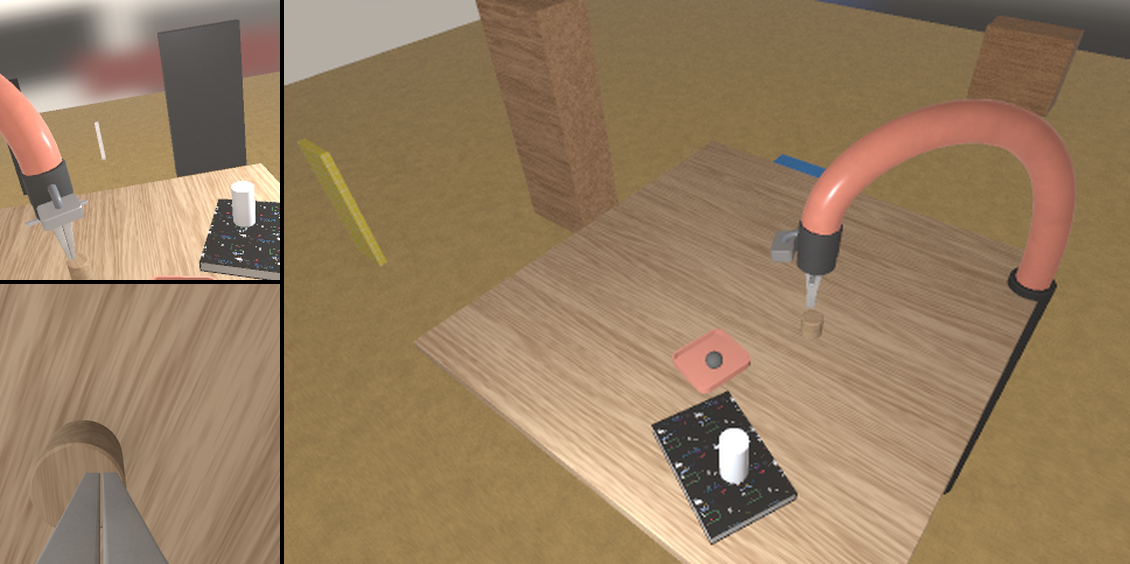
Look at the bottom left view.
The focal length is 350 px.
The cylinder at (70,466) has a depth from the camera of 0.145 m.
Seen from the camera, of the point at (184,524) and the point at (212,295) the further one is the point at (184,524).
A string stretched from the point at (184,524) to the cylinder at (70,466) would measure 0.089 m.
Between the point at (218,553) and the point at (139,450), the distance is 0.078 m.
The distance between the lens and the point at (139,450) is 0.190 m.
The point at (218,553) is at a depth of 0.211 m.
